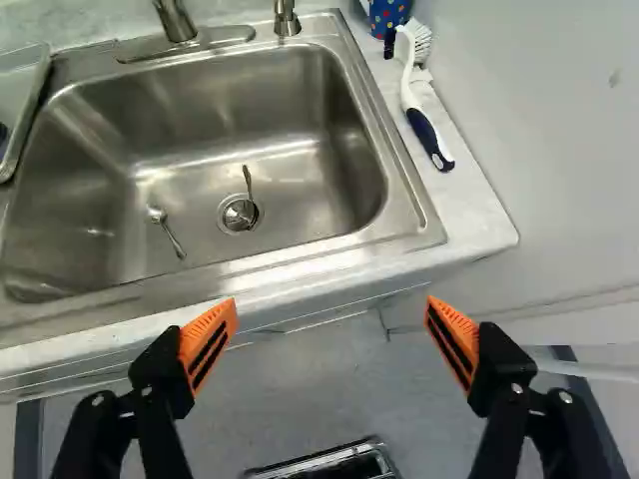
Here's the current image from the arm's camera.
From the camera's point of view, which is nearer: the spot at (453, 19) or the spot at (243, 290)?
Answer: The spot at (243, 290) is the nearer one.
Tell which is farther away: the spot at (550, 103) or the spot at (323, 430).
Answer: The spot at (323, 430) is deeper.
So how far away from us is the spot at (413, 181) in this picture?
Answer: Close to 336 mm.
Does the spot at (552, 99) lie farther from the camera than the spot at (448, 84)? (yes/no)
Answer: no
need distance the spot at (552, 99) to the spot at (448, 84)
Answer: I get 181 mm.
